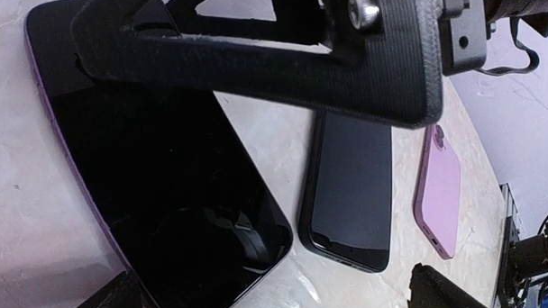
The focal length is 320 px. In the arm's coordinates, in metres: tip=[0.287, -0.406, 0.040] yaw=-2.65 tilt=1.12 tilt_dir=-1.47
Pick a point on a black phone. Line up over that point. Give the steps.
Black phone: at (191, 215)
Where the gripper would land: (233, 292)
Offset right in the image ≈ -0.019 m
Offset up in the image ≈ 0.028 m
Image right, in the arm's axes = (cos(yaw), sin(yaw)) = (cos(-2.65), sin(-2.65)) = (-0.882, -0.472)
Image up, in the arm's axes = (-sin(yaw), cos(yaw)) = (0.472, -0.882)
Move = offset right · image right + offset up · image up = -0.019 · (-0.882, -0.472) + 0.028 · (0.472, -0.882) = (0.030, -0.016) m
New position = tip + move = (0.287, -0.406) + (0.030, -0.016) = (0.317, -0.422) m
Distance to move = √(0.030² + (-0.016)²) = 0.034 m
Lined up already (within 0.02 m)? 0.034 ≥ 0.02, so no
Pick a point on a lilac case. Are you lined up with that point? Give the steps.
Lilac case: at (439, 173)
Where the gripper would land: (233, 292)
Offset right in the image ≈ 0.225 m
Offset up in the image ≈ 0.100 m
Image right, in the arm's axes = (cos(yaw), sin(yaw)) = (cos(-2.65), sin(-2.65)) = (-0.882, -0.472)
Image up, in the arm's axes = (-sin(yaw), cos(yaw)) = (0.472, -0.882)
Move = offset right · image right + offset up · image up = 0.225 · (-0.882, -0.472) + 0.100 · (0.472, -0.882) = (-0.151, -0.194) m
New position = tip + move = (0.287, -0.406) + (-0.151, -0.194) = (0.136, -0.600) m
Distance to move = √((-0.151)² + (-0.194)²) = 0.246 m
Lined up (within 0.02 m)? 0.246 ≥ 0.02, so no
